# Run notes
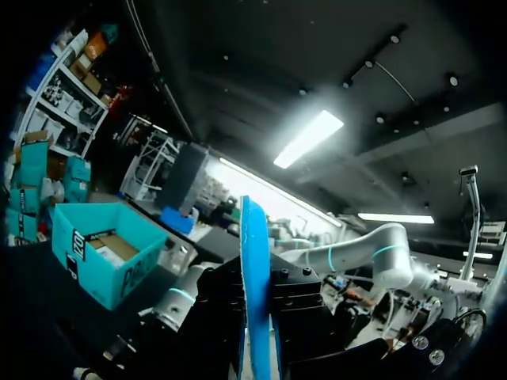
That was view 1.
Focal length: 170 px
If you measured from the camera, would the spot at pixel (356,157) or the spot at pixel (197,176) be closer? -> spot at pixel (197,176)
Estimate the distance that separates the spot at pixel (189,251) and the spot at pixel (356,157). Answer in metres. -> 2.84
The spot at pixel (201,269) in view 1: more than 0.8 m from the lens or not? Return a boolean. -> False
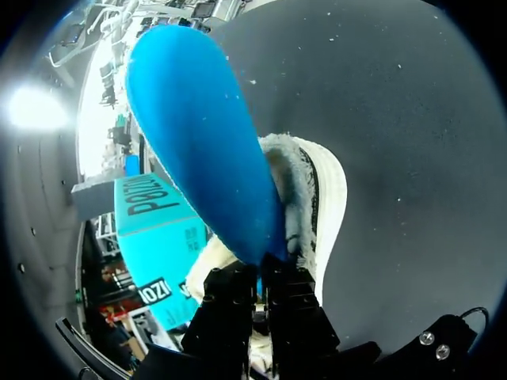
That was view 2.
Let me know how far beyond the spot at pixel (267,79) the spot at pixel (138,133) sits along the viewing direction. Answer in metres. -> 0.75
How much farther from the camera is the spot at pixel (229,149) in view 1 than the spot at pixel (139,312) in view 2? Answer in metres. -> 3.63
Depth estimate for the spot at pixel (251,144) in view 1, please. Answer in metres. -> 4.37
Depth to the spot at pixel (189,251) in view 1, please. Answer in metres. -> 1.22
